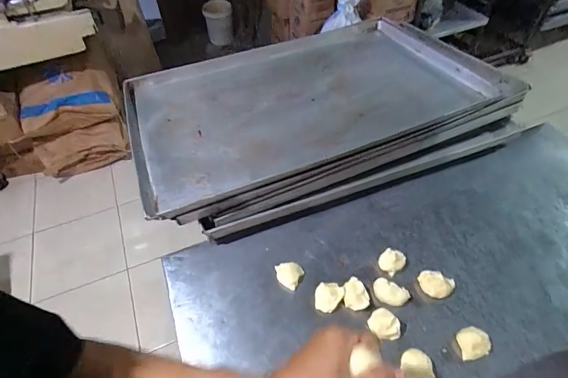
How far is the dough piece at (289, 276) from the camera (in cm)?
60.0
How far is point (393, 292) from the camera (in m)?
0.565
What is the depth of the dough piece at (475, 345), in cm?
52.1
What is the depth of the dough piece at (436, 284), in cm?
58.5
